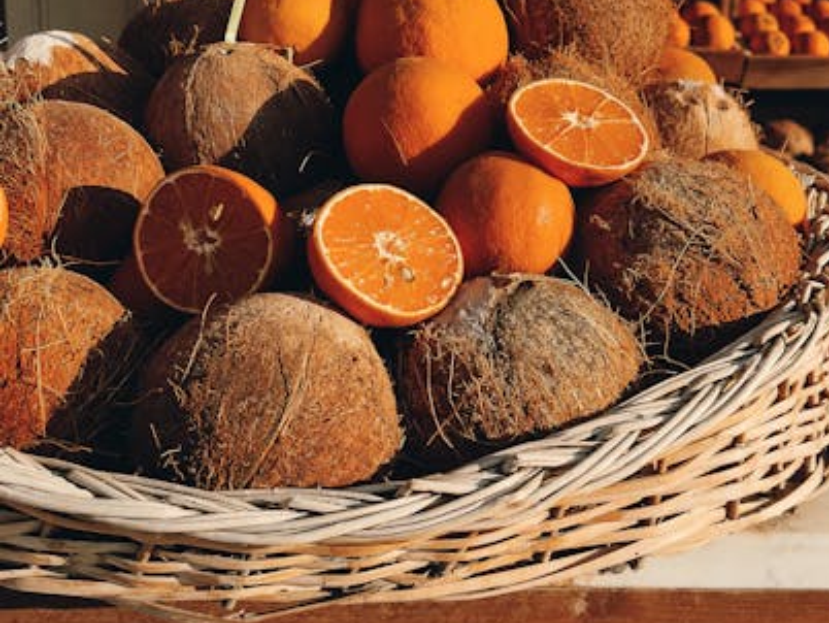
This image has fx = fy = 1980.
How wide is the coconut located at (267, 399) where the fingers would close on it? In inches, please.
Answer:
4.1 inches.
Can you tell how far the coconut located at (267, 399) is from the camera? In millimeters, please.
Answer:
1057 millimeters.
